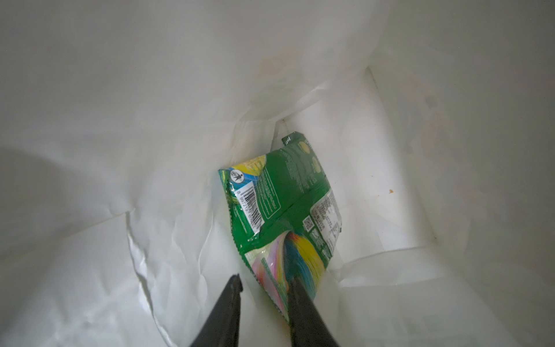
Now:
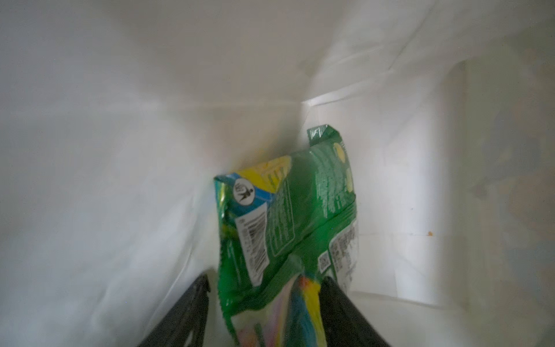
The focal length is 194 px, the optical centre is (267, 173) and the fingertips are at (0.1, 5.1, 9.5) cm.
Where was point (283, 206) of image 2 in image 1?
[266, 186]
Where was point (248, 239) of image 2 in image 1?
[245, 203]
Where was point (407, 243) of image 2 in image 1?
[377, 204]
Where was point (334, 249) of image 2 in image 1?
[315, 214]
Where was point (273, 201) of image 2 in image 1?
[258, 181]
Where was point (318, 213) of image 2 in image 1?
[296, 190]
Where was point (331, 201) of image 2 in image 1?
[304, 180]
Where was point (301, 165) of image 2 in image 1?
[274, 158]
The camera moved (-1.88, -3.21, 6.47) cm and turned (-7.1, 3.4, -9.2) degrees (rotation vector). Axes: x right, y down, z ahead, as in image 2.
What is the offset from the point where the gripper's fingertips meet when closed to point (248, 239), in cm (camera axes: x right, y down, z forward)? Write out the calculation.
Same point in image 1: (245, 203)
Lens distortion: small
With the camera's turn undone = (245, 203) rotated by (7.1, -3.4, 9.2) degrees = (231, 174)
Disparity in y = 174 − 239 = -65 px
Pixels from centre = 174 − 173 = 1 px
Depth = (focal length × move down − pixels from centre × move ahead) ÷ disparity = (194 × (-3.21) − 1 × 6.47) ÷ (-65) = (-622.74 − 6.47) ÷ (-65) = -629.21 ÷ (-65) = 9.7 cm
Right of the camera ≈ -1.0 cm
Down from the camera ≈ 3.1 cm
Offset = (right, down, depth) − fingertips = (-1.0, 3.1, 9.7) − (0.1, 5.1, 9.5) = (-1.1, -2.0, 0.2) cm
Between the fingers? maybe
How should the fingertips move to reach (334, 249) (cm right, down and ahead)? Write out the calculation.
Same point in image 1: (315, 214)
Lens distortion: small
With the camera's turn undone = (315, 214) rotated by (7.1, -3.4, 9.2) degrees = (297, 195)
Disparity in y = 195 − 249 = -54 px
Pixels from centre = 195 − 173 = 22 px
Depth = (focal length × move down − pixels from centre × move ahead) ÷ disparity = (194 × (-3.21) − 22 × 6.47) ÷ (-54) = (-622.74 − 142.34) ÷ (-54) = -765.08 ÷ (-54) = 14.2 cm
Right of the camera ≈ 4.9 cm
Down from the camera ≈ 5.1 cm
Offset = (right, down, depth) − fingertips = (4.9, 5.1, 14.2) − (0.1, 5.1, 9.5) = (4.8, 0.0, 4.7) cm
Between the fingers? no
